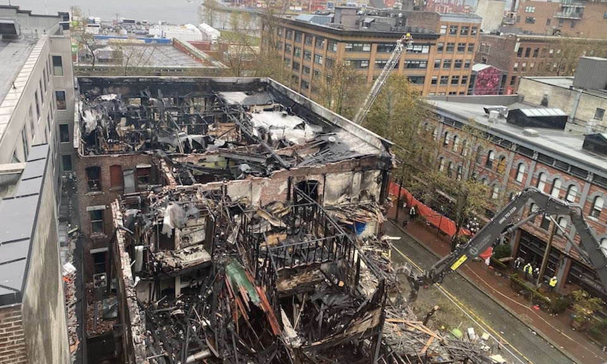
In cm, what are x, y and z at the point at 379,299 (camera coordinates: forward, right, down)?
(2122, 345, 539)

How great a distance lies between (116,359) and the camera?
27172mm

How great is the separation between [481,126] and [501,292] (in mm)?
15691

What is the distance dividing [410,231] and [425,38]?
145 feet

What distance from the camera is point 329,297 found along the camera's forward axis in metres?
23.9

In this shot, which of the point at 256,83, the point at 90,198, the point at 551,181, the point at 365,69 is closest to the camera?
the point at 90,198

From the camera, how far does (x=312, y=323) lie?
2338 centimetres

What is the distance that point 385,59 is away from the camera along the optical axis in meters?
74.7

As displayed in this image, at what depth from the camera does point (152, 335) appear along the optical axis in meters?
20.8

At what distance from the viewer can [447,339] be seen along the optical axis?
26203mm

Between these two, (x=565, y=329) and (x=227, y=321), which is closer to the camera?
(x=227, y=321)

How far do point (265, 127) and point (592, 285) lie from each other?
90.2ft

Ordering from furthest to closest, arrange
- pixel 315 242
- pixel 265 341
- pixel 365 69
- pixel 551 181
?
pixel 365 69
pixel 551 181
pixel 315 242
pixel 265 341

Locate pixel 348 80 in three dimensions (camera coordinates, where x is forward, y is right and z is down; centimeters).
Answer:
(5656, 551, -1236)

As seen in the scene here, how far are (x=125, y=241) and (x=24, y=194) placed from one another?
42.0 ft

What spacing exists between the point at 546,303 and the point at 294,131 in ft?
74.7

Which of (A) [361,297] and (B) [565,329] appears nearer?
(A) [361,297]

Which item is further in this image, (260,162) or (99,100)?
(99,100)

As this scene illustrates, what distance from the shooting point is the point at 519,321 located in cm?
3328

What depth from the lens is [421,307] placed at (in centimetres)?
3419

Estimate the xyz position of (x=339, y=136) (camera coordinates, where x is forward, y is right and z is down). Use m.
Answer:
(33.97, 2.61, -3.35)

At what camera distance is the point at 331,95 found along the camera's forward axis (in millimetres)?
57719

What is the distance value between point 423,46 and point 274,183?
59954 mm
